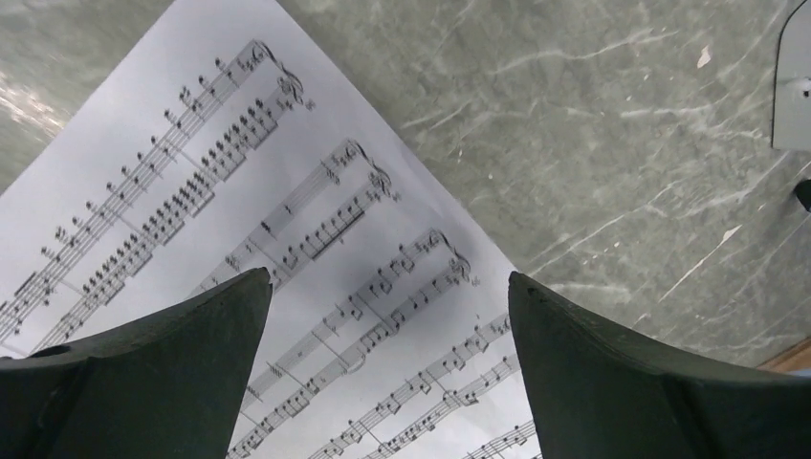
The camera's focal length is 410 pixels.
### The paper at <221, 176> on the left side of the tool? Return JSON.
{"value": true}

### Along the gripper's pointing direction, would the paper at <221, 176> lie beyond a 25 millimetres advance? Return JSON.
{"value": true}

